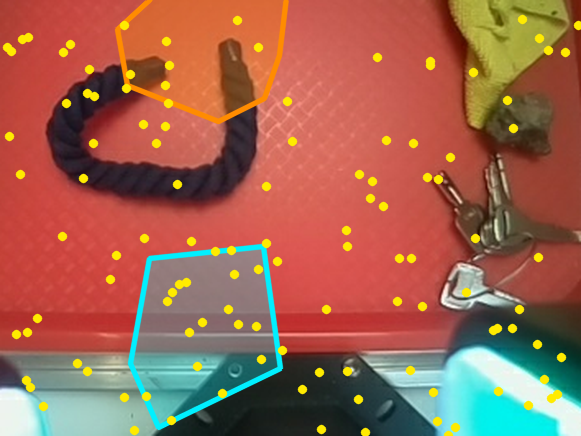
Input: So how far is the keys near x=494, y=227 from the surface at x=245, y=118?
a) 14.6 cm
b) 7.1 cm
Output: a
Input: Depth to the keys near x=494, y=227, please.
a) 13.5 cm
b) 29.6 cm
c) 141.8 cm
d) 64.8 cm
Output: b
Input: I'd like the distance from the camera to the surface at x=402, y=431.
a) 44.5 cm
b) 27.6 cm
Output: b
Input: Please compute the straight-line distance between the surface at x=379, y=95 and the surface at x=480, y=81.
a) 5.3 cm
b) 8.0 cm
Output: a
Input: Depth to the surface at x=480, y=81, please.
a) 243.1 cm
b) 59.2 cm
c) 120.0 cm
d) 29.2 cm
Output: d
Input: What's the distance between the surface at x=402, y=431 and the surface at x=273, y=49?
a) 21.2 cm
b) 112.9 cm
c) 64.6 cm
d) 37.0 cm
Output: a
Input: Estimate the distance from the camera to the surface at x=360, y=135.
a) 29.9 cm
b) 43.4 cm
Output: a
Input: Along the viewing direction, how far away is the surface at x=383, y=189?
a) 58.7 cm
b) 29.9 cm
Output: b
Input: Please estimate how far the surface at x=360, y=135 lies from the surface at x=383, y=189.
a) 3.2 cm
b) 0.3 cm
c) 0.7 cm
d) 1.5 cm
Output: a
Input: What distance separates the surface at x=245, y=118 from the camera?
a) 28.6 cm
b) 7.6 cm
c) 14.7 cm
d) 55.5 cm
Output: a
